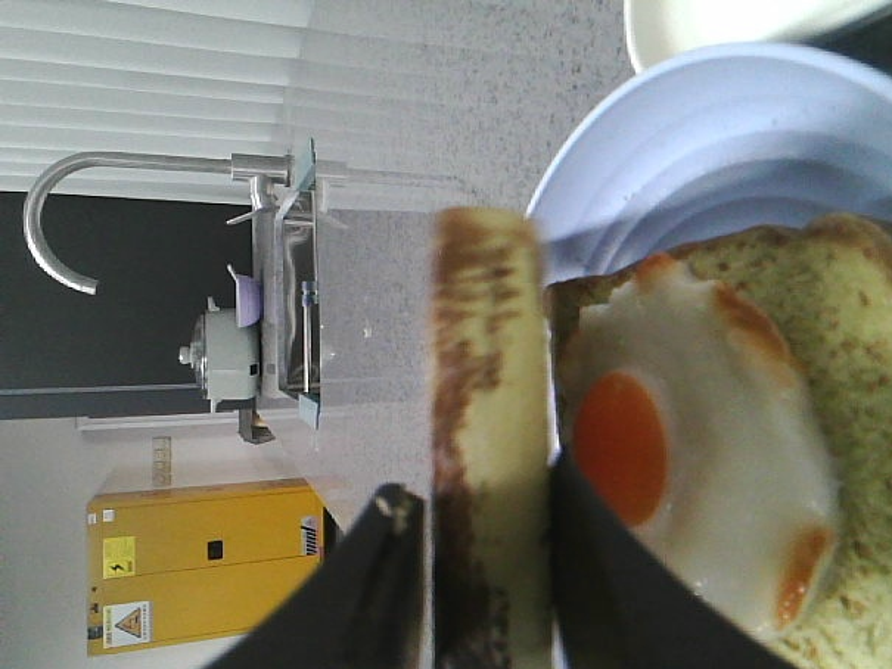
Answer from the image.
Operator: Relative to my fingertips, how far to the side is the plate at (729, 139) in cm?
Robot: 6.1 centimetres to the right
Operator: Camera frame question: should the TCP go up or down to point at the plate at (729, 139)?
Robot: up
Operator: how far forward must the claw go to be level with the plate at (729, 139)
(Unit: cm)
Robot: roughly 8.9 centimetres
